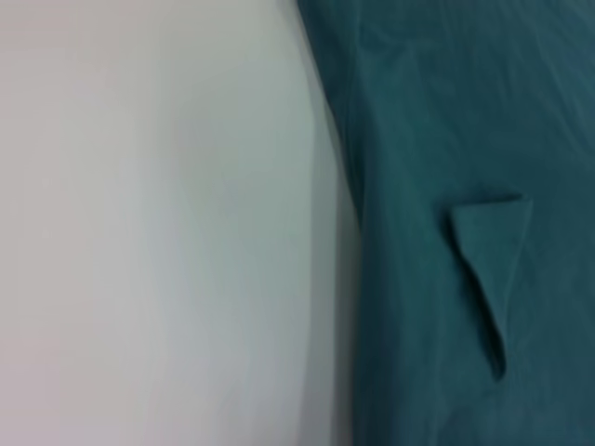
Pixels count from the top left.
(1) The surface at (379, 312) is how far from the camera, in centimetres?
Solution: 23.2 centimetres
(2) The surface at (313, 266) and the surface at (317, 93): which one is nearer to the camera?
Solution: the surface at (313, 266)
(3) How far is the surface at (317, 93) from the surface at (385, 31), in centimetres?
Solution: 7.3 centimetres
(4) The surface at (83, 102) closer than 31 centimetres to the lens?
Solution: yes
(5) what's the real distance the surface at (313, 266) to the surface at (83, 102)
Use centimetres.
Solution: 10.7 centimetres
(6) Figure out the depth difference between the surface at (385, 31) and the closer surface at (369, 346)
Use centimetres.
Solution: 9.0 centimetres
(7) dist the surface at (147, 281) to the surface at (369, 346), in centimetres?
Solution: 9.3 centimetres
